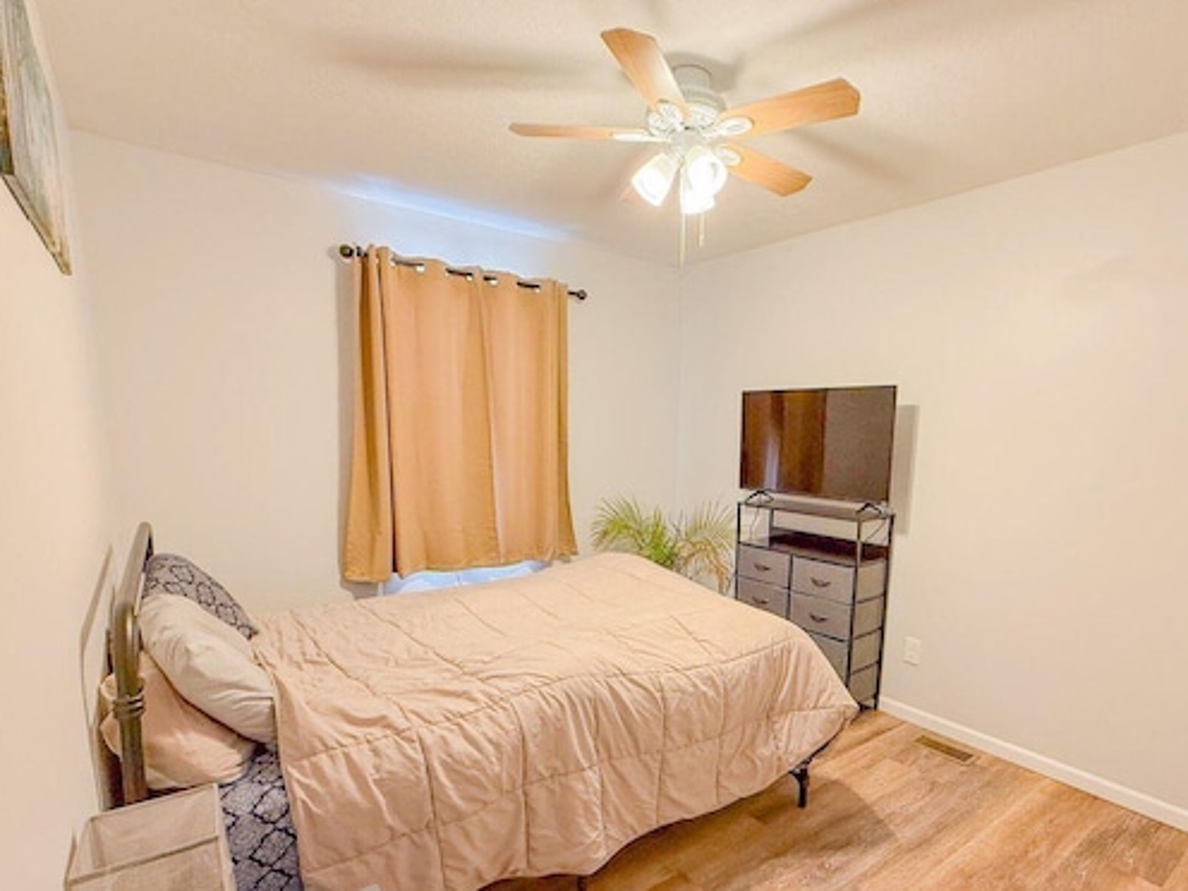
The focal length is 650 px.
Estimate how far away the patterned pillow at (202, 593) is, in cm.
214.9
